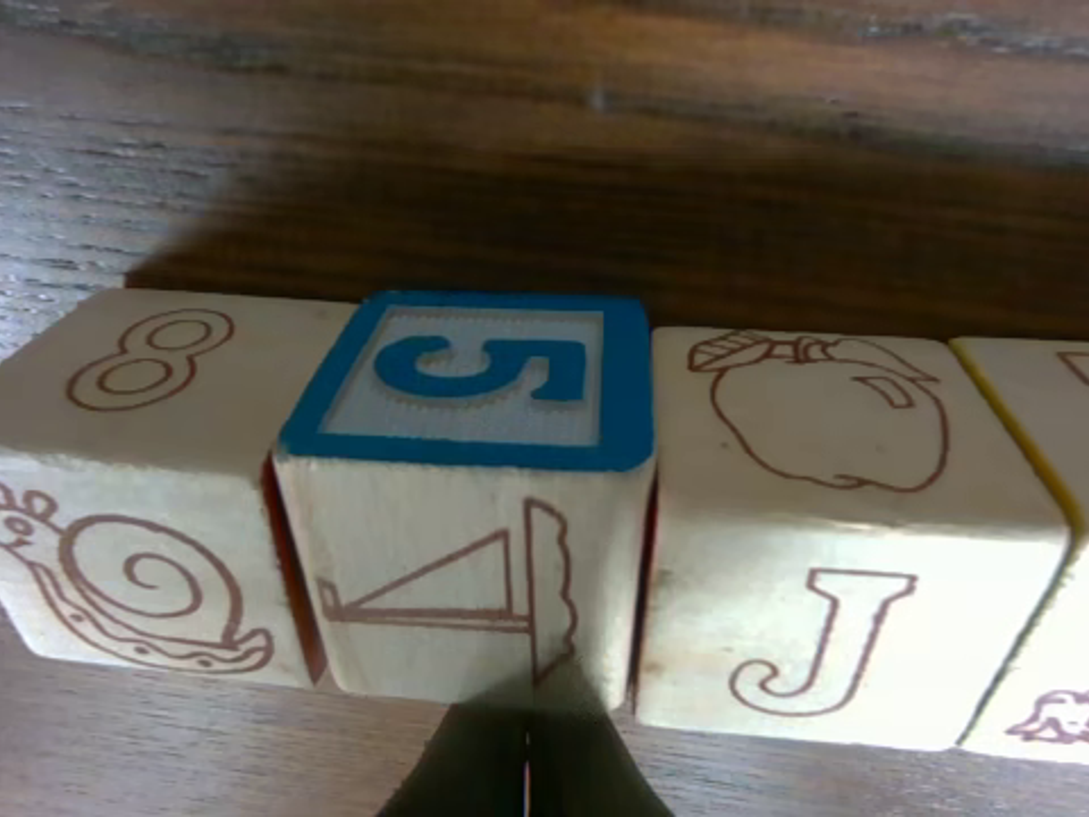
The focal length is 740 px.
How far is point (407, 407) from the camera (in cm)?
6.3
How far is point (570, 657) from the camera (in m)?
0.068
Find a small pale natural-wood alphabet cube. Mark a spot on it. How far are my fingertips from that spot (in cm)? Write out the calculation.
Where the fingertips would meet: at (522, 676), depth ≈ 9.5 cm
Small pale natural-wood alphabet cube: at (94, 455), depth ≈ 6.1 cm
Forward = object depth − fingertip depth = 6.1 − 9.5 = -3.4 cm
Right of the fingertips ≈ -3.6 cm
Down from the fingertips ≈ -3.1 cm
Total distance = √(forward² + right² + down²) = √((-3.4)² + (-3.6)² + (-3.1)²) = 5.8 cm
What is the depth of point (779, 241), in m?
0.075
